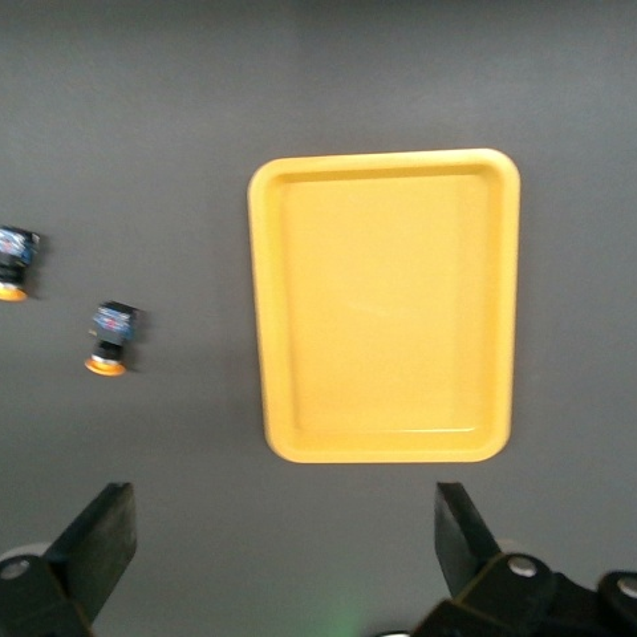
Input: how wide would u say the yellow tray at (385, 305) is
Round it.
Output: Somewhere near 27 cm.
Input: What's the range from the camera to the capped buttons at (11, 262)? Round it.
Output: Looks like 57 cm.
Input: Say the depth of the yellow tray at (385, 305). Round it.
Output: The camera is 56 cm from the yellow tray at (385, 305).
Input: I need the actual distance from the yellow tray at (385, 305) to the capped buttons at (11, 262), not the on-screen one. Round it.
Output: About 42 cm.
